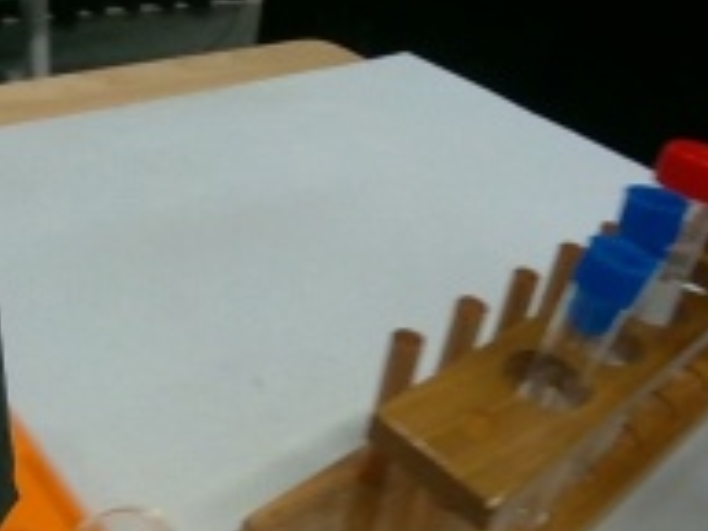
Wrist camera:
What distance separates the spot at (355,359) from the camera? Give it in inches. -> The spot at (355,359) has a depth from the camera of 13.0 inches.
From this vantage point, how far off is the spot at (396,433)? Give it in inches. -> The spot at (396,433) is at a depth of 7.0 inches.
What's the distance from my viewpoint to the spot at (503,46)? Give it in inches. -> In this image, the depth of the spot at (503,46) is roughly 47.8 inches.
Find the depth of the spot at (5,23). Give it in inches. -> The depth of the spot at (5,23) is 86.5 inches.
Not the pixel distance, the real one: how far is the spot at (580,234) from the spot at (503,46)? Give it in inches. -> Going straight from the spot at (580,234) to the spot at (503,46) covers 32.1 inches.
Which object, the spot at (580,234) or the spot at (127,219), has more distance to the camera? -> Of the pair the spot at (580,234) and the spot at (127,219), the one farther out is the spot at (580,234).
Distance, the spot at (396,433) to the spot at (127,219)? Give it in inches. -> Taking depth into account, the spot at (396,433) and the spot at (127,219) are 9.8 inches apart.
